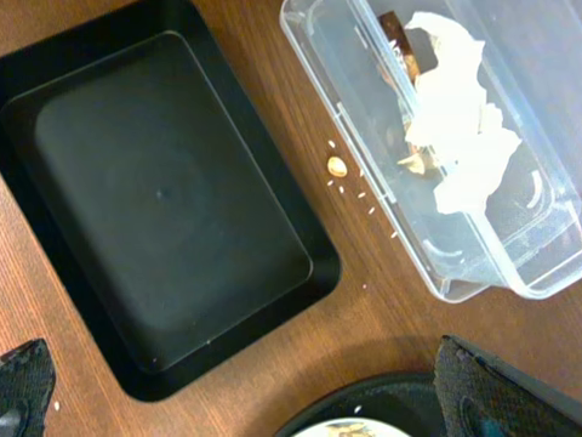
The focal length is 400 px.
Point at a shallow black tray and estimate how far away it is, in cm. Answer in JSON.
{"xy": [190, 250], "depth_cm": 32.9}
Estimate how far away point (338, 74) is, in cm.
36.9
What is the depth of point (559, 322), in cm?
39.1
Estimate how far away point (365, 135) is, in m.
0.367
